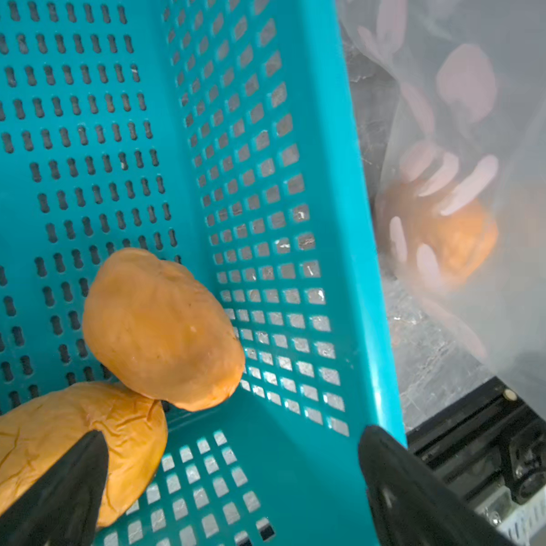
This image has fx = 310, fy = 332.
How far ahead of the fingertips is the orange-brown oval potato at (x=156, y=325), measured along the gripper's pointing direction? I need it in centimetres. Tell me briefly. Around 4.3cm forward.
How far ahead of the fingertips is the teal basket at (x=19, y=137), measured along the gripper's pointing direction? I need it in centimetres. Tell me briefly. Around 10.8cm forward.
Say whether the arm needs to shift left or right to align with the teal basket. Tell me briefly. For the teal basket, it's left.
What's the lateral misalignment of the orange-brown oval potato at (x=156, y=325) relative to the jaws? I need it in centimetres. Tell me briefly. Best guess: 3.1cm left.
